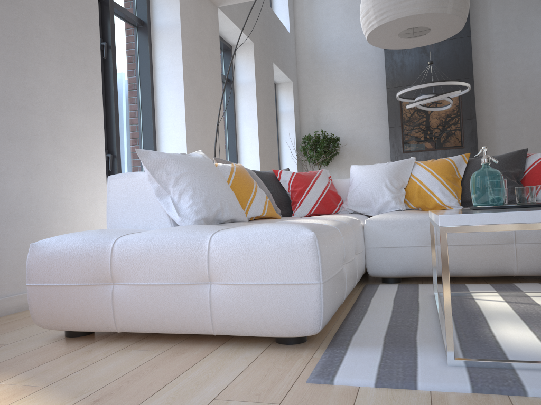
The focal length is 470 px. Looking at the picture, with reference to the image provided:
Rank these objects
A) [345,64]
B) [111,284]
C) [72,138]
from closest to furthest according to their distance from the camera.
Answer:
[111,284] → [72,138] → [345,64]

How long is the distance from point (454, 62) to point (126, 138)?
634cm

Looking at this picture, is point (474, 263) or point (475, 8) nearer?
point (474, 263)

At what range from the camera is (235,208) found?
8.15 ft

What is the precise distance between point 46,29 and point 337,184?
2.35 m

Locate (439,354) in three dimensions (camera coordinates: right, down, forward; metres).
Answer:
(0.52, 0.47, 1.45)

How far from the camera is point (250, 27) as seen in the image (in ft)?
22.3

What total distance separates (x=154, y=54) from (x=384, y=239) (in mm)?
3243

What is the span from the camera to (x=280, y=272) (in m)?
1.60

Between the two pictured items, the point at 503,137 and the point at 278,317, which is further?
the point at 503,137

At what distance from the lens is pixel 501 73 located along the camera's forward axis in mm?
8425

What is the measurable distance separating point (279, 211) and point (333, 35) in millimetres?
7012

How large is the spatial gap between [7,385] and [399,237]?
211 cm

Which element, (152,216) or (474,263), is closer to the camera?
(152,216)

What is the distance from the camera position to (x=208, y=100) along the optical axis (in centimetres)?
525

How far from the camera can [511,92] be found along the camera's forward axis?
27.5 feet

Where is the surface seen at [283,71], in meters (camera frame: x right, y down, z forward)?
(0.23, -2.37, 8.48)

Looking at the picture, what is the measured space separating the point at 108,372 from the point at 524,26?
30.3ft

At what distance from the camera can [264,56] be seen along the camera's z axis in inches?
293

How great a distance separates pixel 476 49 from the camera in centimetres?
855

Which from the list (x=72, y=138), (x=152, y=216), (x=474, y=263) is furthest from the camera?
(x=72, y=138)

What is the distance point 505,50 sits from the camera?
8.41 meters

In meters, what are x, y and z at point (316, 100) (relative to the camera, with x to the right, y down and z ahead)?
(0.92, -2.06, 9.43)
